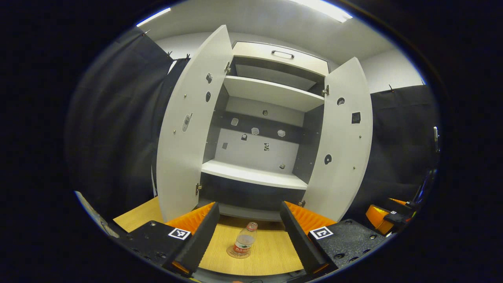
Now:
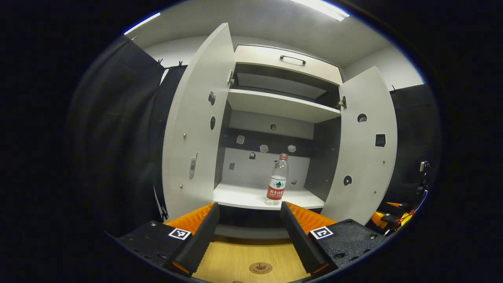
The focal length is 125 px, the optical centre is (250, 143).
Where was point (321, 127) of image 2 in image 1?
[310, 116]
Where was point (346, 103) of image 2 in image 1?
[329, 91]
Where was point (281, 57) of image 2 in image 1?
[272, 52]
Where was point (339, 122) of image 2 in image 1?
[323, 108]
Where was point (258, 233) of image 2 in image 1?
[241, 210]
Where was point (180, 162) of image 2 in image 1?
[179, 114]
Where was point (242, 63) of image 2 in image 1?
[239, 56]
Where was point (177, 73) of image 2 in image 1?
[184, 64]
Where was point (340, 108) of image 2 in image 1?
[324, 95]
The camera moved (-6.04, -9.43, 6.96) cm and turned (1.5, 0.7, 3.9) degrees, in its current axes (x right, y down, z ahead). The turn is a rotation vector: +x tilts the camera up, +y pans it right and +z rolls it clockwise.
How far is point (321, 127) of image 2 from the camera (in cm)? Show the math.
In image 1: (310, 116)
Lens distortion: too large to triangulate
Depth ≈ 60.9 cm
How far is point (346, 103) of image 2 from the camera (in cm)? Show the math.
In image 1: (329, 91)
Lens distortion: too large to triangulate
Depth ≈ 38.0 cm
